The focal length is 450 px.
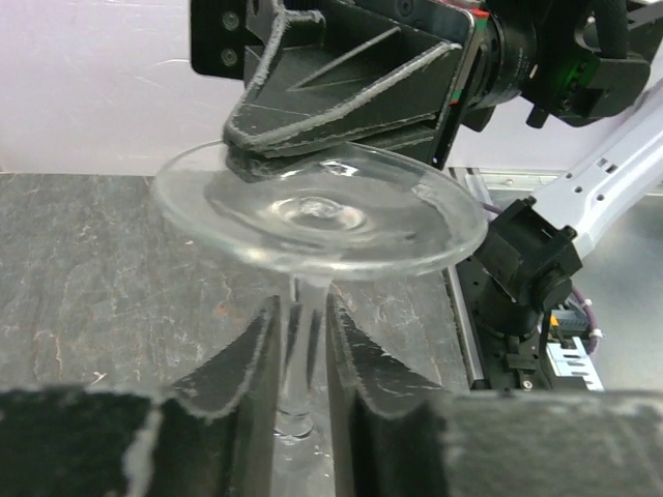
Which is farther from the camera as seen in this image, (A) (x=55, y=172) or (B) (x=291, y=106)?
(A) (x=55, y=172)

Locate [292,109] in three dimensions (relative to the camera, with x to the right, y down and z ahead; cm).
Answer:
(-1.1, -3.7, 12.0)

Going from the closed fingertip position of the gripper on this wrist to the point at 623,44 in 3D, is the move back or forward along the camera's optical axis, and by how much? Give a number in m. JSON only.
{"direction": "forward", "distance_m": 0.083}

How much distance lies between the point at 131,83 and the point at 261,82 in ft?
1.969

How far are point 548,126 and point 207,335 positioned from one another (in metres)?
0.576

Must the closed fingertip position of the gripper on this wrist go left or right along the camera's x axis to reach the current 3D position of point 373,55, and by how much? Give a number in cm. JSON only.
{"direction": "right", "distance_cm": 2.2}

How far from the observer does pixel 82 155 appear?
27.96 inches

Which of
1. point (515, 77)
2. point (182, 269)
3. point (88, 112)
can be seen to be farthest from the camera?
point (88, 112)

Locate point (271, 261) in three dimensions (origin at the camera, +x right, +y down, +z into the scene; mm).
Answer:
(-10, 2, 77)

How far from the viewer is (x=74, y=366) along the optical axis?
1.462ft

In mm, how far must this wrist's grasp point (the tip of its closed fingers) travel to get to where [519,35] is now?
172

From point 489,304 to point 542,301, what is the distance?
73 mm

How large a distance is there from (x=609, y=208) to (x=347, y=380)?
1.272 feet

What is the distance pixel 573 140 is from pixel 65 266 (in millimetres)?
745

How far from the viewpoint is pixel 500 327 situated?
0.479 meters

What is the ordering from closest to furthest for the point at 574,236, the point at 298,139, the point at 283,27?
1. the point at 298,139
2. the point at 283,27
3. the point at 574,236

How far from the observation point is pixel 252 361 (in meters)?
0.089

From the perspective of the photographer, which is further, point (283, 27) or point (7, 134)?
point (7, 134)

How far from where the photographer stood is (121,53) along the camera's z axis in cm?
60.0

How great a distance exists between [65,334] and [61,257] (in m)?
0.130

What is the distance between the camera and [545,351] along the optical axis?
1.583ft

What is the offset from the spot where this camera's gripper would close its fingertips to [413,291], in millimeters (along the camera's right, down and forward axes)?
(106, 33, 393)

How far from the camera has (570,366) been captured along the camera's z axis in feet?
1.562

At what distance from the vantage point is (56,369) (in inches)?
17.40

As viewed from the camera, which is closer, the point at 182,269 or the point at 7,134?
the point at 182,269

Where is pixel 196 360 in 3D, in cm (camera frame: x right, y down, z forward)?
(-14.1, 11.7, 45.7)

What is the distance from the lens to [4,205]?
2.049 feet
